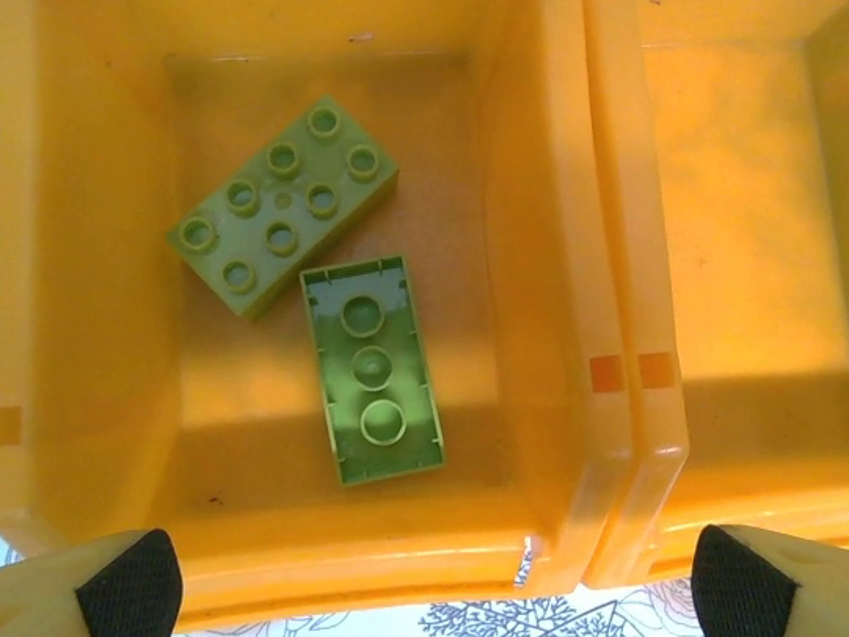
From the lens, the lime green lego at (286, 206) is about 6.9 in away.
The width of the lime green lego at (286, 206) is 1.3 in.
